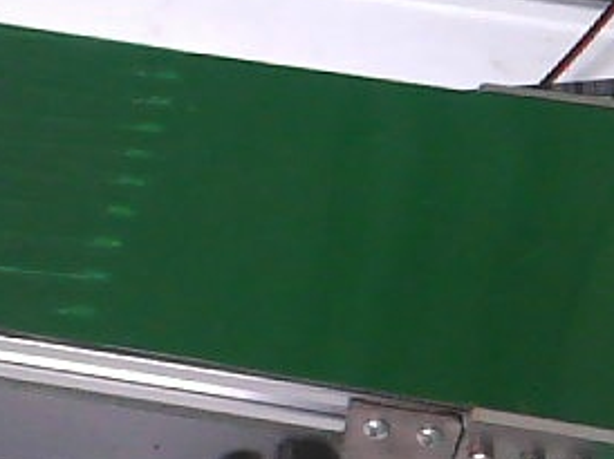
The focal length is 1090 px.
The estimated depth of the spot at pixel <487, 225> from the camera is 0.37 metres.
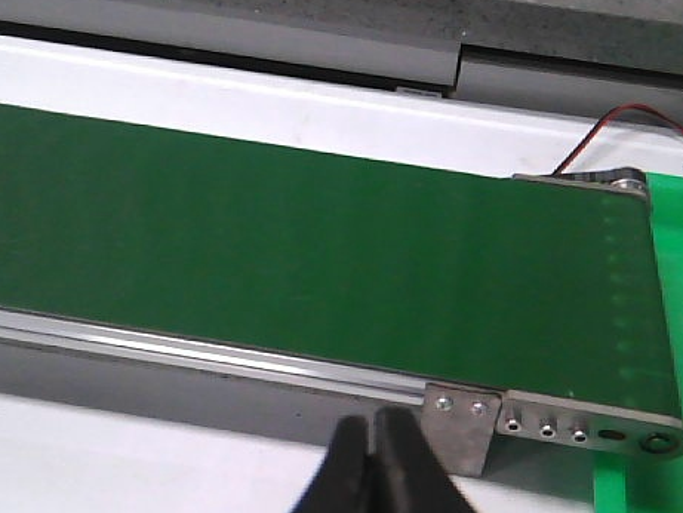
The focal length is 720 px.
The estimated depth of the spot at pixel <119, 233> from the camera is 0.38 metres.
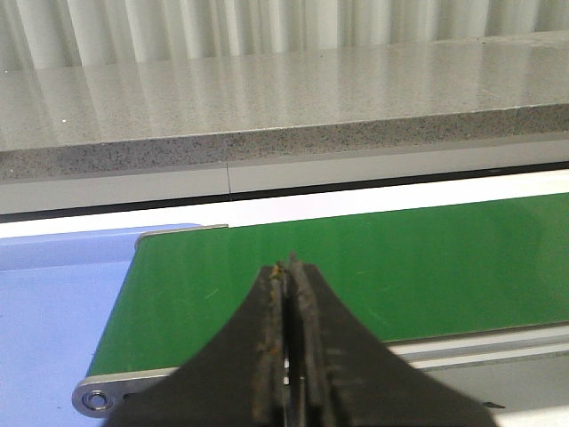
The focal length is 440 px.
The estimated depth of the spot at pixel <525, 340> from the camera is 0.26 metres.
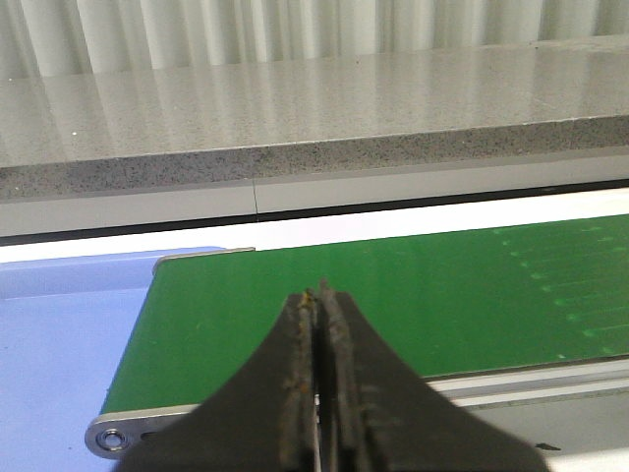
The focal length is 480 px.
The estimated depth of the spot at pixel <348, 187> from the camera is 0.55 metres.
